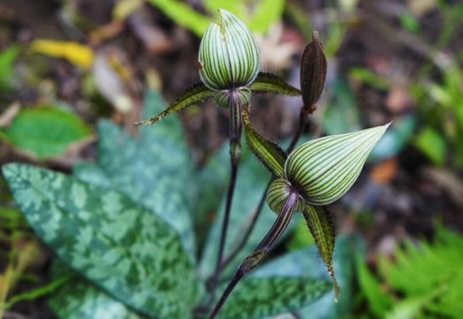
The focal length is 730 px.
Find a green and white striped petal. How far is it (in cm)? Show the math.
Position in the image: (330, 164)
Opposite edges: (295, 187), (389, 123)
Size in the image = √((389 − 295)² + (187 − 123)²) = 114 px
Real size ≈ 5.3 cm
Depth = focal length × real size ÷ size in the image = 730 × 5.3 ÷ 114 = 33.9 cm
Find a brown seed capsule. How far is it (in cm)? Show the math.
Position in the image: (312, 72)
Opposite edges: (308, 112), (316, 31)
Size in the image = √((316 − 308)² + (112 − 31)²) = 81 px
Real size ≈ 4.1 cm
Depth = focal length × real size ÷ size in the image = 730 × 4.1 ÷ 81 = 37.0 cm
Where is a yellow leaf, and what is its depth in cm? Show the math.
Position in the image: (65, 51)
Opposite edges: (31, 43), (92, 57)
Size in the image = √((92 − 31)² + (57 − 43)²) = 63 px
Real size ≈ 5.7 cm
Depth = focal length × real size ÷ size in the image = 730 × 5.7 ÷ 63 = 66.0 cm
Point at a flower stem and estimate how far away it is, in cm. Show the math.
Position in the image: (233, 181)
Opposite edges: (211, 298), (236, 96)
Size in the image = √((236 − 211)² + (298 − 96)²) = 204 px
Real size ≈ 11.1 cm
Depth = focal length × real size ÷ size in the image = 730 × 11.1 ÷ 204 = 39.7 cm
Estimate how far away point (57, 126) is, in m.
0.57
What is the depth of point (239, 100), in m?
0.38
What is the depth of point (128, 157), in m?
0.54
